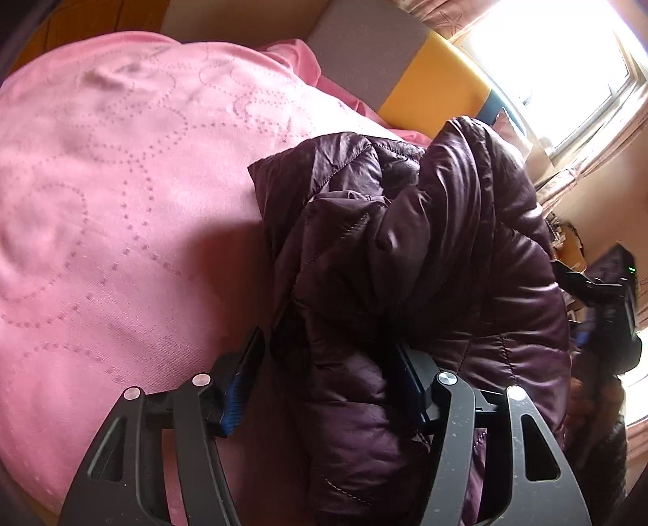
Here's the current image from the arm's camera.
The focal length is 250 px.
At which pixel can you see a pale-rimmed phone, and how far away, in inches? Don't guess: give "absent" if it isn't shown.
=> absent
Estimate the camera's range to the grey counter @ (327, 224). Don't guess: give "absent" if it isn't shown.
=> absent
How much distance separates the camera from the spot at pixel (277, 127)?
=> Roughly 9.0 inches
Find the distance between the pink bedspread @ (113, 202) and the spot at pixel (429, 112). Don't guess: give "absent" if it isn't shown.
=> Roughly 44.1 inches
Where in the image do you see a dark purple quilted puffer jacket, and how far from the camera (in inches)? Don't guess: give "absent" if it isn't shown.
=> (424, 258), 3.6 inches
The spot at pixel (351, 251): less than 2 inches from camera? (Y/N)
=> N
